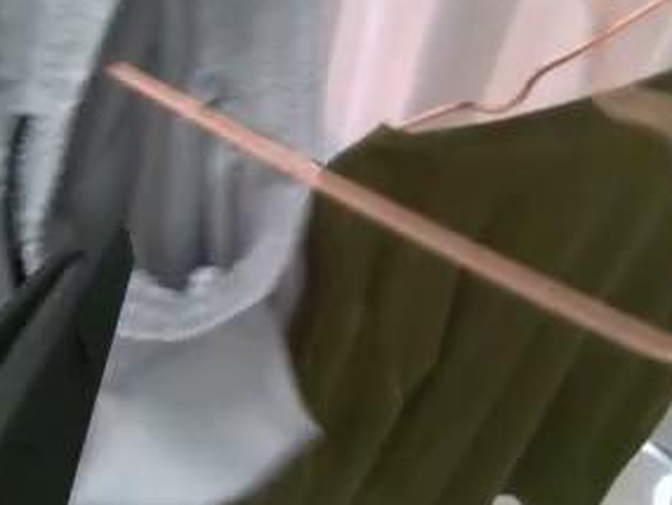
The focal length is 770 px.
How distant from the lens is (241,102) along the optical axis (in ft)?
1.059

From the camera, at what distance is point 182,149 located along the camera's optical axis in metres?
0.353

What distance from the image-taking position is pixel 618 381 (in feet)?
2.356

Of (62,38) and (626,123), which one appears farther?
(626,123)

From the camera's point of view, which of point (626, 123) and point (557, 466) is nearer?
point (626, 123)

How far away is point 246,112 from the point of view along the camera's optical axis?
0.323 m

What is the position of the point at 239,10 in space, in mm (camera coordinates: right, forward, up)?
(-39, 306, 97)

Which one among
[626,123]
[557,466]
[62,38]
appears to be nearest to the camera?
[62,38]

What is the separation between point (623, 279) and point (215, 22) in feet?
1.276

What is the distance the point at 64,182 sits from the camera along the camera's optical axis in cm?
33.0

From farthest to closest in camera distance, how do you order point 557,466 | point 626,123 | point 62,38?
1. point 557,466
2. point 626,123
3. point 62,38

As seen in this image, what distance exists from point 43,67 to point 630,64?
42.16 inches

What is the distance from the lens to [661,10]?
1.113 metres

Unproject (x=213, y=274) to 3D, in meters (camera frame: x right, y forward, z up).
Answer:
(-0.059, 0.363, -0.011)

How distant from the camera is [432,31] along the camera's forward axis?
1380 mm

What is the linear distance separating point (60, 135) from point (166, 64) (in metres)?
0.054

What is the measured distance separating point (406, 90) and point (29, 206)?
1227mm

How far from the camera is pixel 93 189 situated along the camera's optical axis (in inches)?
13.49

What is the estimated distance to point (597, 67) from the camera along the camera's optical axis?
48.35 inches

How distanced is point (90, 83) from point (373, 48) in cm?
134.5

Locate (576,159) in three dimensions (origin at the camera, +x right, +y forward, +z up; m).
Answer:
(0.156, 0.492, 0.061)

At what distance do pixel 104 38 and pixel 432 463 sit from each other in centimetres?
48.3
